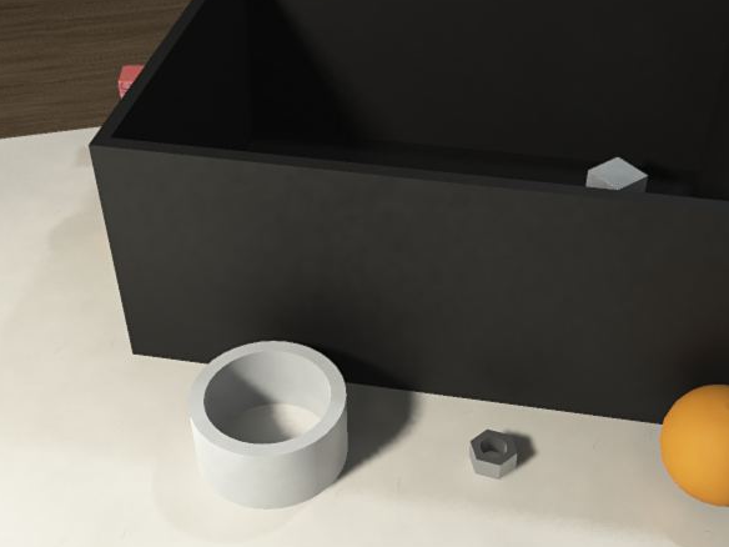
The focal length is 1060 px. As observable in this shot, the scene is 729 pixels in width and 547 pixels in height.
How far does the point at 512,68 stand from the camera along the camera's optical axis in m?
0.86

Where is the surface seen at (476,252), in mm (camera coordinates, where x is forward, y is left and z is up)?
(613, -65, 12)

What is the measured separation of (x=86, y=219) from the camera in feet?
2.78

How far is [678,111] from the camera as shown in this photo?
2.795 feet

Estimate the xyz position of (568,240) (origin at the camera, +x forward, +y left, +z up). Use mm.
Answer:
(595, -115, 19)

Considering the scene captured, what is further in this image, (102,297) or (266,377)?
(102,297)

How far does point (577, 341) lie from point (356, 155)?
33.0 centimetres

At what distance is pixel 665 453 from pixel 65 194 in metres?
0.52

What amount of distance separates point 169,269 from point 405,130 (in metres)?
0.32

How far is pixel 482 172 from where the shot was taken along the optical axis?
0.88 metres

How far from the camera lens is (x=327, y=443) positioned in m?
0.61

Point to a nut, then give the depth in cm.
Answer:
(492,445), 65.4 cm

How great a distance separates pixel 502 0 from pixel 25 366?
44.7 centimetres

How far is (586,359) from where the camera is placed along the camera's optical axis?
64.9 cm

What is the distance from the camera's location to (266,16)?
0.87 meters

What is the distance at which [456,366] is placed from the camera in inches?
26.56

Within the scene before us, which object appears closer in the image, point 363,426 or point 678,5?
point 363,426

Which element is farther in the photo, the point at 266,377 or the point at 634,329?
the point at 266,377
